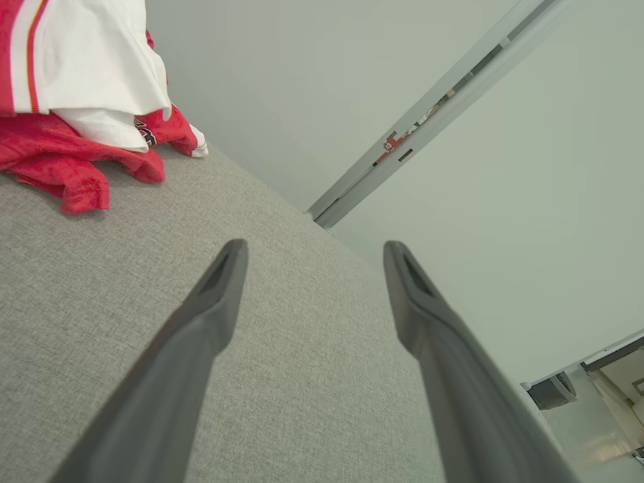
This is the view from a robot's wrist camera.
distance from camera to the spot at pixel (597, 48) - 602 mm
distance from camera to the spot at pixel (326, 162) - 723 mm
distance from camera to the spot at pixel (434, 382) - 72 mm
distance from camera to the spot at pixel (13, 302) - 162 mm
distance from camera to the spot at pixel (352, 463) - 253 mm
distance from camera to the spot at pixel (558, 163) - 736 mm
